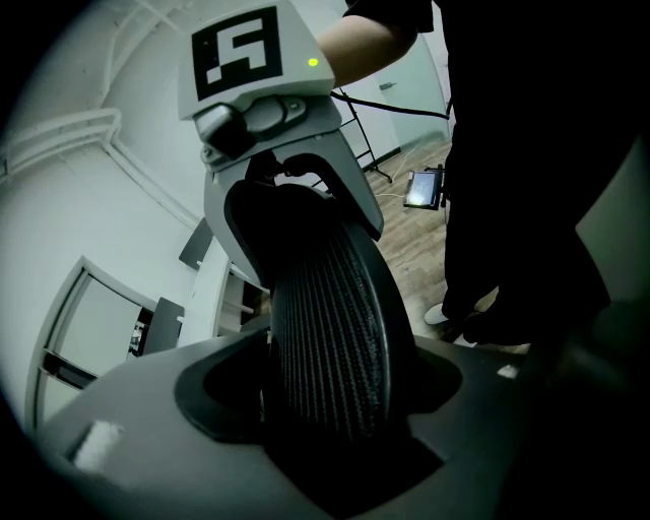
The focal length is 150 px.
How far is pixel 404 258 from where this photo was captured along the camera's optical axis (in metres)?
1.217

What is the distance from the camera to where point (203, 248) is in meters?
1.551

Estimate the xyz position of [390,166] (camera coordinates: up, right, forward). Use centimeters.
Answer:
(131.2, 94.4, 191.3)

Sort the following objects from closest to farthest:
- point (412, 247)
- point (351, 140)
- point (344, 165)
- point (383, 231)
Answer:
point (344, 165)
point (412, 247)
point (383, 231)
point (351, 140)

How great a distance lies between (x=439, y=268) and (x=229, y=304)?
211.5 cm

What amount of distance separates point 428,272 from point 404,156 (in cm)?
182.5

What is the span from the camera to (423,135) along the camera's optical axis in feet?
5.788

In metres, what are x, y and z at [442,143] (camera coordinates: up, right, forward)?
(1.685, 1.740, 1.618)

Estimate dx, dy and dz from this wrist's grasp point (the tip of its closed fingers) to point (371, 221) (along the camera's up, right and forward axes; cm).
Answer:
(8.1, 2.8, 0.5)

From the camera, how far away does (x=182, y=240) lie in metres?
1.435

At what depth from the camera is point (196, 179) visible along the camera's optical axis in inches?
59.67

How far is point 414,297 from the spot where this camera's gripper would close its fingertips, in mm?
1169

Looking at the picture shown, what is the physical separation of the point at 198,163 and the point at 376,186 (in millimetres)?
2312

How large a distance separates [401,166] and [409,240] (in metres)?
1.256

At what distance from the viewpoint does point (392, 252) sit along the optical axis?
51.13 inches

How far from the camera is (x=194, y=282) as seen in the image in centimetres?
126.8

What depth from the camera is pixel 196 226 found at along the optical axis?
166.0 centimetres

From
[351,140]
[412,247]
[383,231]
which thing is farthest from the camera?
[351,140]

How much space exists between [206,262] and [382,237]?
1.812 metres

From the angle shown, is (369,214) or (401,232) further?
(401,232)

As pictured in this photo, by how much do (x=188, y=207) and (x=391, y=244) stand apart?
254.9 centimetres

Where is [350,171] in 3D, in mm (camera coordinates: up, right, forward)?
(66, 20, 107)

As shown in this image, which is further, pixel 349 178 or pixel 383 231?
pixel 383 231

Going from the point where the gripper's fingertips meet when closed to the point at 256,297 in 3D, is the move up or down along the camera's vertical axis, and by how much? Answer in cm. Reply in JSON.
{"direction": "down", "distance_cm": 48.7}

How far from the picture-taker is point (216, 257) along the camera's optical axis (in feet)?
4.175

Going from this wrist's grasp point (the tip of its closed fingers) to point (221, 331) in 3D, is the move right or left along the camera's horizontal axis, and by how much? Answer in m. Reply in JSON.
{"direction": "left", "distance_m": 1.097}

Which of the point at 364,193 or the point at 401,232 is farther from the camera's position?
the point at 401,232
